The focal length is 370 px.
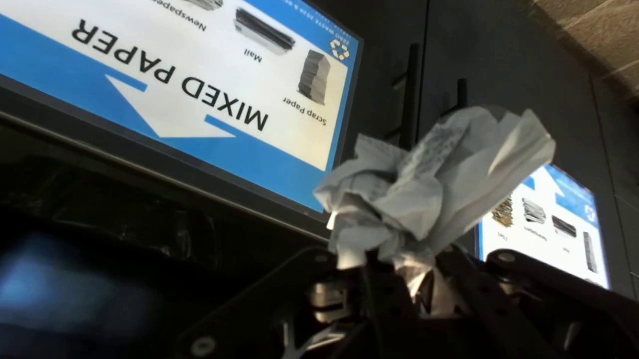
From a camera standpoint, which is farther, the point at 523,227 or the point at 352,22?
the point at 523,227

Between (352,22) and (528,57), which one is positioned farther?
(528,57)

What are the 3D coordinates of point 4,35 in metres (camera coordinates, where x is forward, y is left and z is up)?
(0.230, 0.199, 0.092)

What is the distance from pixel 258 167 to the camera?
295mm

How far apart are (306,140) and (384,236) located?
21.4 centimetres

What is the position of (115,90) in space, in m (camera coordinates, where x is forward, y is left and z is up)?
(0.256, 0.144, 0.063)

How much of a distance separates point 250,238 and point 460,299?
21.1 centimetres

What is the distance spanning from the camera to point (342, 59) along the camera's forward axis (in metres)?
0.39

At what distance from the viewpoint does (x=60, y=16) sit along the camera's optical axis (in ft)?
0.83

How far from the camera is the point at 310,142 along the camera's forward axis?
0.33 metres

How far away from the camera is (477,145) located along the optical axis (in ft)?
0.40

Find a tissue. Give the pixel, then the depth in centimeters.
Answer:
(424, 194), 12.0 centimeters

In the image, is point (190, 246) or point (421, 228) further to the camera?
point (190, 246)

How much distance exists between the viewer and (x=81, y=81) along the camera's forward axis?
246mm

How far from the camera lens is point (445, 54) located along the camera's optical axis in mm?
499

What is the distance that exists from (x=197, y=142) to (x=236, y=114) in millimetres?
43

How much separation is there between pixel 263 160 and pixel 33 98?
15.5cm

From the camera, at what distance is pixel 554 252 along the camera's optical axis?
1.605ft
